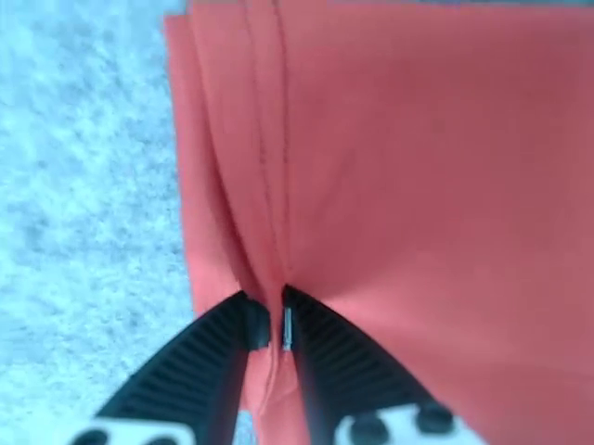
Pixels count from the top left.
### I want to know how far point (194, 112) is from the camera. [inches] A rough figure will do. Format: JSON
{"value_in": 4}

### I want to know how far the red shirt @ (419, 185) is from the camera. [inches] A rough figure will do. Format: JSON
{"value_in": 4}

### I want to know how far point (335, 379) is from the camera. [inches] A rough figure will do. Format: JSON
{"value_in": 4}

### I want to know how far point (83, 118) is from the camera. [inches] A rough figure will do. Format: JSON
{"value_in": 4}

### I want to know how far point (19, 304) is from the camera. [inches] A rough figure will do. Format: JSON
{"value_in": 5}

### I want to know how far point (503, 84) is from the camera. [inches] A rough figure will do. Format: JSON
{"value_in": 4}

